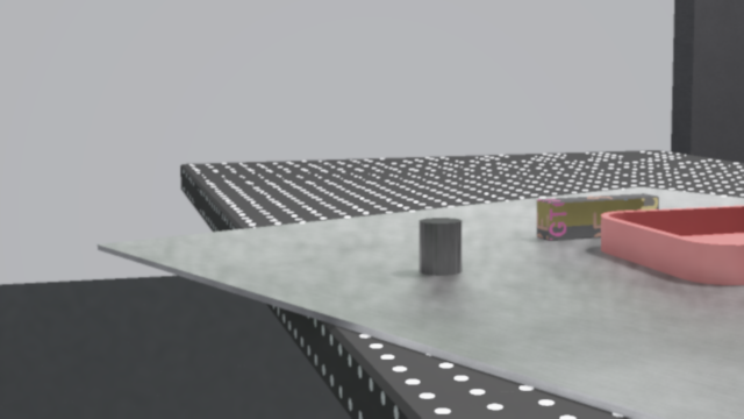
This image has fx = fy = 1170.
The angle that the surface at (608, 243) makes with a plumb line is 0°.
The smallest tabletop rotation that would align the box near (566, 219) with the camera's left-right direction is 20°.
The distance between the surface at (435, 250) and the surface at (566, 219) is 12.4 centimetres.
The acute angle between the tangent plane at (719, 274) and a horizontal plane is 90°.
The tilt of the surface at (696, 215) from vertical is 0°.
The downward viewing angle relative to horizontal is 7°.
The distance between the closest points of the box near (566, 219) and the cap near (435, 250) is 9.7 centimetres.
